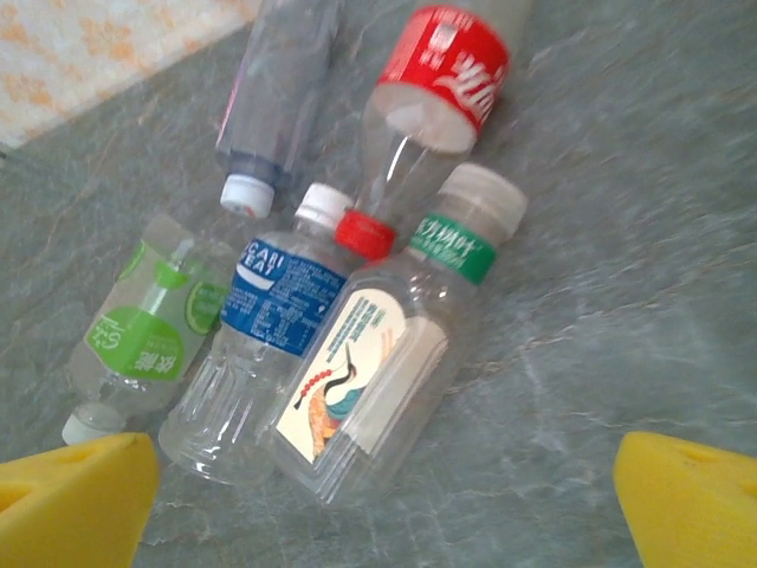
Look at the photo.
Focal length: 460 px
The horizontal direction the blue label at (282, 295) must move in the image to reach the white-and-green label at (442, 239) is right.
Measured along the camera's axes, the move that sends the red cap at (361, 233) to where the blue label at (282, 295) is comes to 39 mm left, 31 mm down and 8 mm back.
